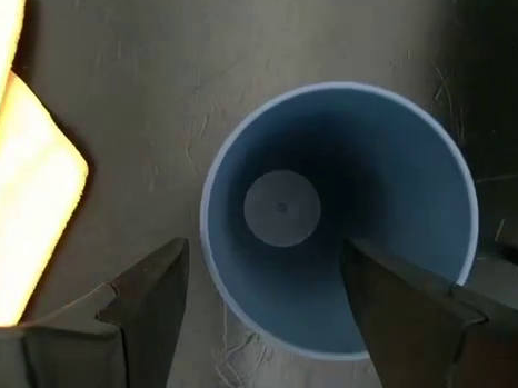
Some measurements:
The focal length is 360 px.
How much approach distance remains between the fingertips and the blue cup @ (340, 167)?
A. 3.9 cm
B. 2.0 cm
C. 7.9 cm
C. 7.9 cm
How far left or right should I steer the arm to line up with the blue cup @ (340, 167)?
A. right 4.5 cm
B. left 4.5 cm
A. right 4.5 cm
